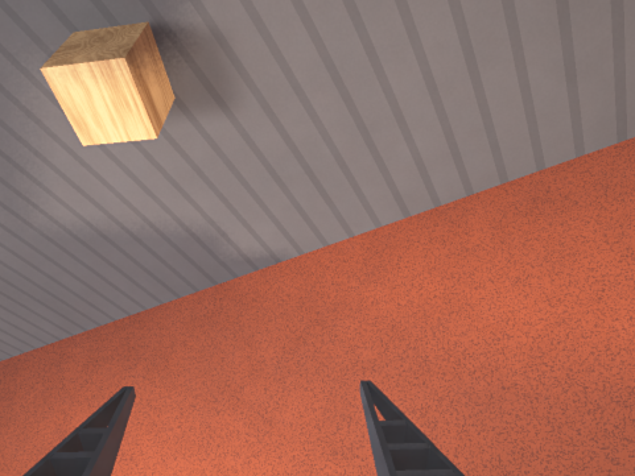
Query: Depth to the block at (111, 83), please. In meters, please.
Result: roughly 0.139 m
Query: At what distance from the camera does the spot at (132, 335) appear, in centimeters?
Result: roughly 76.6 cm
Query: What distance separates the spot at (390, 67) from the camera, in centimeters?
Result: roughly 16.7 cm
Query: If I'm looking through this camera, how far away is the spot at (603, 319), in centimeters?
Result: roughly 42.6 cm
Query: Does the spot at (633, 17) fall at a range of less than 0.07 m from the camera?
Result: no
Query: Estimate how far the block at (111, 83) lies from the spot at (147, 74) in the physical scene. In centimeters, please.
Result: roughly 1.4 cm
